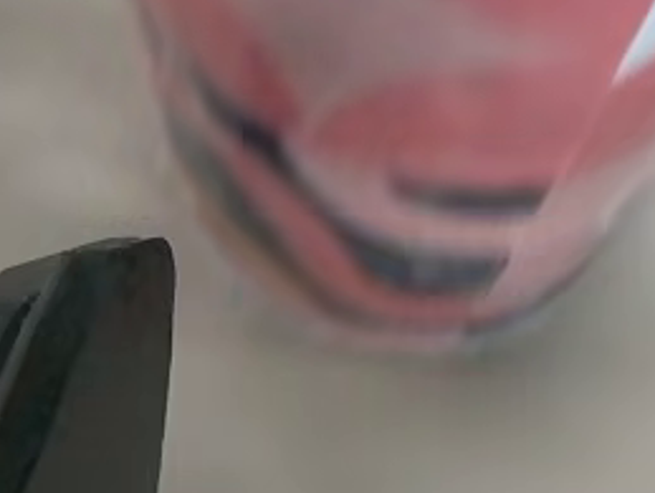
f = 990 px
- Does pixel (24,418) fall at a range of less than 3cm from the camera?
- no
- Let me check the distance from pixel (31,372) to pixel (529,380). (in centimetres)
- 6.5cm
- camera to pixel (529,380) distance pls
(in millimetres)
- It's about 118mm away.
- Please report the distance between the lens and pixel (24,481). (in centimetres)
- Looks like 6.6cm.
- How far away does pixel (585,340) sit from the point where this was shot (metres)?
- The camera is 0.117m from pixel (585,340).
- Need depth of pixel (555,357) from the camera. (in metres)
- Somewhere near 0.118m.
